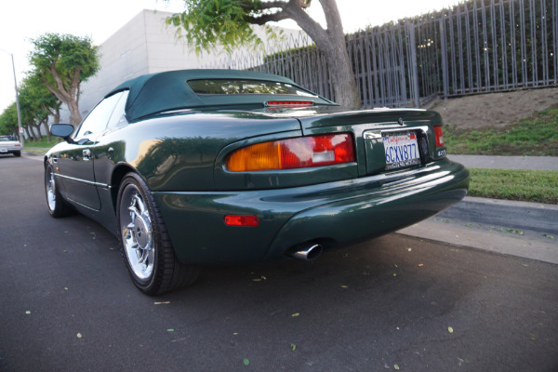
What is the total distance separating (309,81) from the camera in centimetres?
1222

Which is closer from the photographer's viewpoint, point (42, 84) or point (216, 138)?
point (216, 138)

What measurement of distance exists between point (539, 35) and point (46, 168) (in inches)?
377

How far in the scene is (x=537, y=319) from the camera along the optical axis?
83.8 inches

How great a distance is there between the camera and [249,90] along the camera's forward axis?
3.32 m

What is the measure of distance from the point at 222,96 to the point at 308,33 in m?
7.11

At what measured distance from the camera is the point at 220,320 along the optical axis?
2297 millimetres

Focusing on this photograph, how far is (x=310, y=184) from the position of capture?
6.79 ft

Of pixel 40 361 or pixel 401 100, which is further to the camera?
pixel 401 100

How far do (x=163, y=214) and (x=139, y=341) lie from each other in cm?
67

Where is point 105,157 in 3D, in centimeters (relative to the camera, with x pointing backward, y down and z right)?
(-305, -21, -126)

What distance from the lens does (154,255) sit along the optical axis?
8.06ft

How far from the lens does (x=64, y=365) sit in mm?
1918

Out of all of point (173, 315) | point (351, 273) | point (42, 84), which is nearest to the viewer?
point (173, 315)

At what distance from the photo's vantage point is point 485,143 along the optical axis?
23.6 ft

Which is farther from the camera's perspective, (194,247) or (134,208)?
(134,208)

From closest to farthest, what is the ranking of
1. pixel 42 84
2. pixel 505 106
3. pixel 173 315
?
pixel 173 315 → pixel 505 106 → pixel 42 84

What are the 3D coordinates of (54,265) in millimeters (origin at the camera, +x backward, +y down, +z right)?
(-3307, 626, -1768)

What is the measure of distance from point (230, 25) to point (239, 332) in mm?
7821

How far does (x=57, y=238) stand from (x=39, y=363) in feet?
8.03

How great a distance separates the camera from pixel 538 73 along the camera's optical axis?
8859mm

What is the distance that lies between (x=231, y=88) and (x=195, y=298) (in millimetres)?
1575

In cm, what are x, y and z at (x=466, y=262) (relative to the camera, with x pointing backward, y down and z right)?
(-292, 53, 130)
